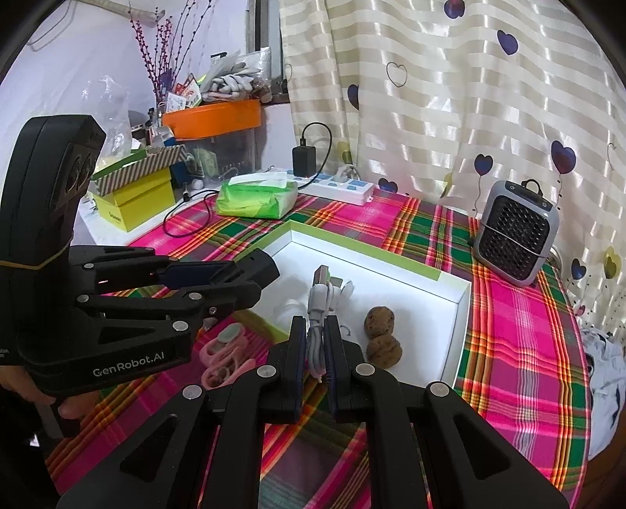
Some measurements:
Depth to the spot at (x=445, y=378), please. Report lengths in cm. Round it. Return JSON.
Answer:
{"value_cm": 16}
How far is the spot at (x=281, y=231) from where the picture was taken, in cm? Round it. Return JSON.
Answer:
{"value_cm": 31}
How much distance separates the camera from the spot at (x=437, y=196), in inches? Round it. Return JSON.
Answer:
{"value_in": 18}
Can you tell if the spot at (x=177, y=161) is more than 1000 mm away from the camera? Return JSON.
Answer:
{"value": false}
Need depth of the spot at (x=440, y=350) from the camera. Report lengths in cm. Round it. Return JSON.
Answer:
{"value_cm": 19}
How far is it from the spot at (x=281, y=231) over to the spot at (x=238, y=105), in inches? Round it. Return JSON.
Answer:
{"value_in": 15}
